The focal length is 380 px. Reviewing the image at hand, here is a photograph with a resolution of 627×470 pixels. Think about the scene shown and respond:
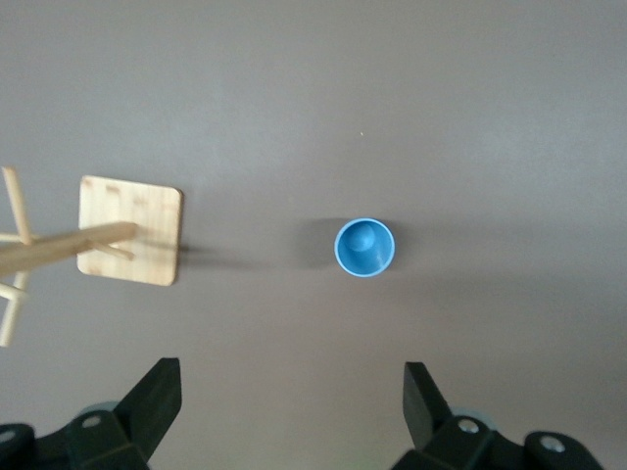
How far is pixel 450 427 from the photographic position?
10.5cm

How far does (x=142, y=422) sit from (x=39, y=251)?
364 mm

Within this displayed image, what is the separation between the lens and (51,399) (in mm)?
672

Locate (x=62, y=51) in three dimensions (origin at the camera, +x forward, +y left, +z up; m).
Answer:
(0.582, 0.394, 0.291)

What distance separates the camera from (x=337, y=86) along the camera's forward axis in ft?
1.896

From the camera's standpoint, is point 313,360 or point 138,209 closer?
point 138,209

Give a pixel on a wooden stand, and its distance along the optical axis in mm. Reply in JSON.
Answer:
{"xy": [129, 231], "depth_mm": 595}

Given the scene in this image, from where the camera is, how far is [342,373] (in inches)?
25.51

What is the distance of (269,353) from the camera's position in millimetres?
646

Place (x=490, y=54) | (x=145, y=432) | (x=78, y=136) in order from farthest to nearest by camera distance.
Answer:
(x=78, y=136) > (x=490, y=54) > (x=145, y=432)

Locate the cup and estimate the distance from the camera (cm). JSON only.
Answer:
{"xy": [364, 249], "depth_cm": 60.9}

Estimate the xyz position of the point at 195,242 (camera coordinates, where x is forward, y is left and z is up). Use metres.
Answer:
(0.621, 0.198, -0.005)

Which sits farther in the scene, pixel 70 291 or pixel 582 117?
pixel 70 291

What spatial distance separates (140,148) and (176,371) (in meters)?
0.537

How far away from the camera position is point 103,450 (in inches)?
3.81

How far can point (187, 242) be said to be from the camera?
62.2 centimetres

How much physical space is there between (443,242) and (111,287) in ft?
1.826

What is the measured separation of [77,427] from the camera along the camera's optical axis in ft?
0.346

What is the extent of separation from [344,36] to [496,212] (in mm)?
359
